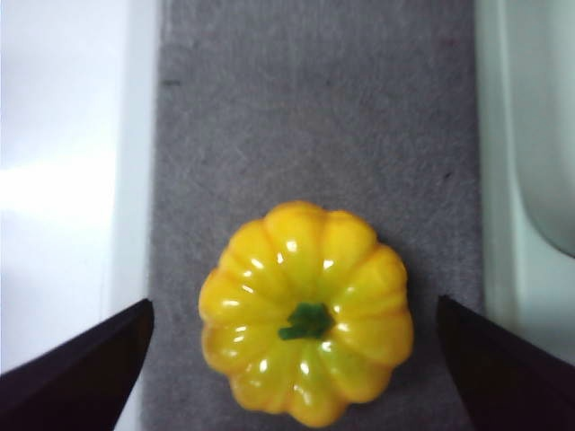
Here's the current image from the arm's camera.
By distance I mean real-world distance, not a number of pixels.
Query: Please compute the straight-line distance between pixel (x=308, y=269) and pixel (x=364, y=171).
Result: 0.074 m
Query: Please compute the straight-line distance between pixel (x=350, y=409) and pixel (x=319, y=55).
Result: 0.169 m
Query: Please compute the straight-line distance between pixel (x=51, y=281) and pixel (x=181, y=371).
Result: 0.075 m
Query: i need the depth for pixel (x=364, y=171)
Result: 0.195 m
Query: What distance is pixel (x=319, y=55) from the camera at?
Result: 0.203 m
